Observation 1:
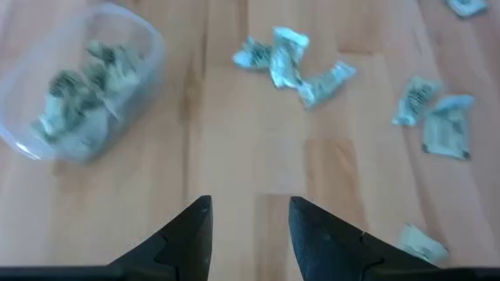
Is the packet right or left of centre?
Right
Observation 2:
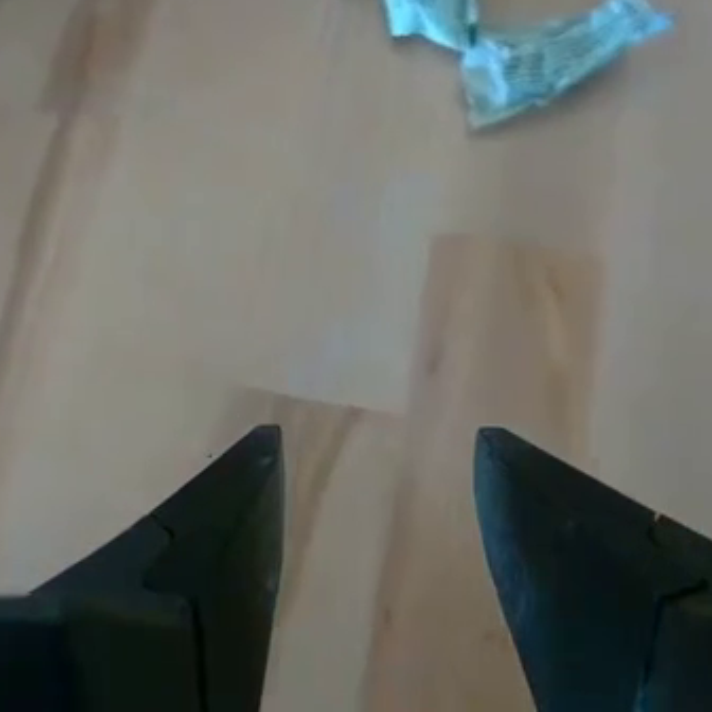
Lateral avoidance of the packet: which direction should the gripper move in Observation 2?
Left
